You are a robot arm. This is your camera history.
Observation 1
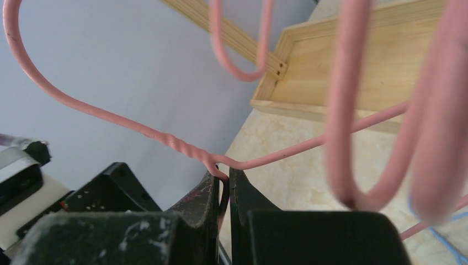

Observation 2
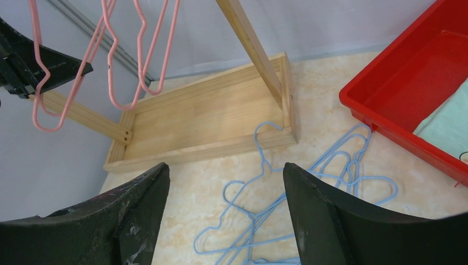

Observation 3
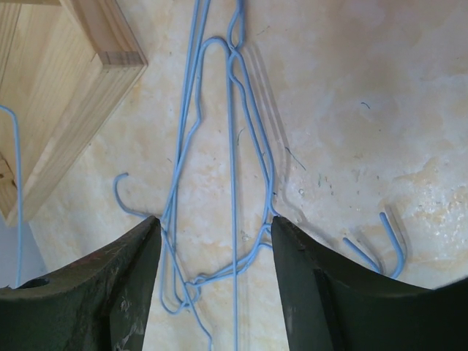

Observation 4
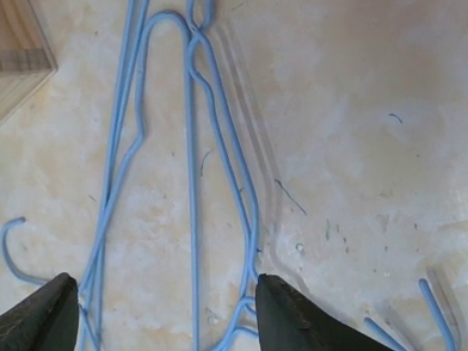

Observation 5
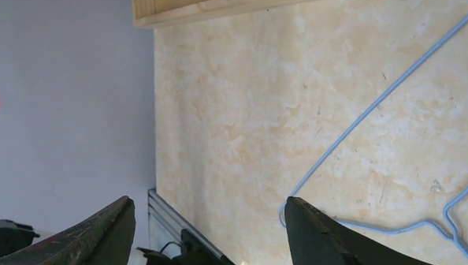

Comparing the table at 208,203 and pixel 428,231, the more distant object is the table at 208,203.
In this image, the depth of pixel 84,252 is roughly 8.7 centimetres.
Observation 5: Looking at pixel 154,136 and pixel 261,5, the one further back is pixel 154,136.
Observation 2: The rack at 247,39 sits 39.0 centimetres from the camera.
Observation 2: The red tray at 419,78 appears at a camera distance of 46.1 centimetres.
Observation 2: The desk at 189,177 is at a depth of 61.0 centimetres.
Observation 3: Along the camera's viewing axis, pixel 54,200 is 58.7 centimetres out.
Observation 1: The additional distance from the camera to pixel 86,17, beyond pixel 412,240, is 16.9 centimetres.
